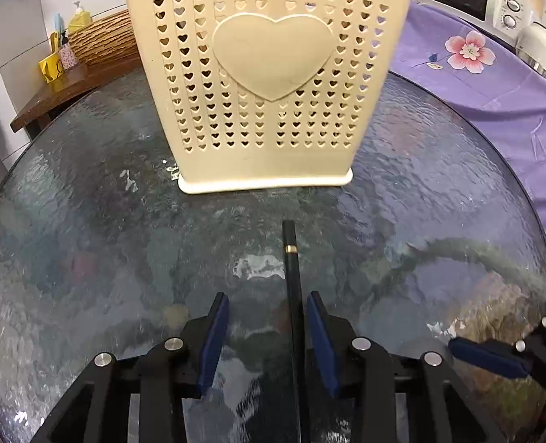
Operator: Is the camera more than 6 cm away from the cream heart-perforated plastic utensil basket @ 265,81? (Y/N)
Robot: Y
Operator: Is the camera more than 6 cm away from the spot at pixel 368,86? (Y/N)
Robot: Y
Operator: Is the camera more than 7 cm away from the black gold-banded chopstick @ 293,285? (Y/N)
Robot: Y
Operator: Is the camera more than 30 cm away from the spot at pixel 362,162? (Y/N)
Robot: N
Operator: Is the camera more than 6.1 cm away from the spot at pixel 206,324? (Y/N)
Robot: Y
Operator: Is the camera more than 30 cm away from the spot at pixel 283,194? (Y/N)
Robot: N
